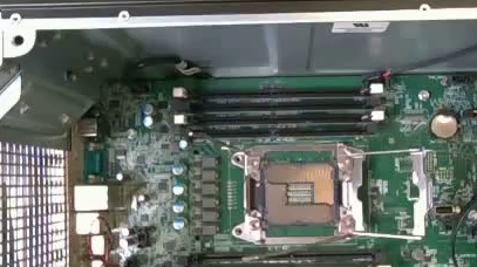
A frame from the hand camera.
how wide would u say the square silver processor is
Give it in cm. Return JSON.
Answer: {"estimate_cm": 8.7}
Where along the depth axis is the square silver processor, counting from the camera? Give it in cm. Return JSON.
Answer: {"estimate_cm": 35.7}
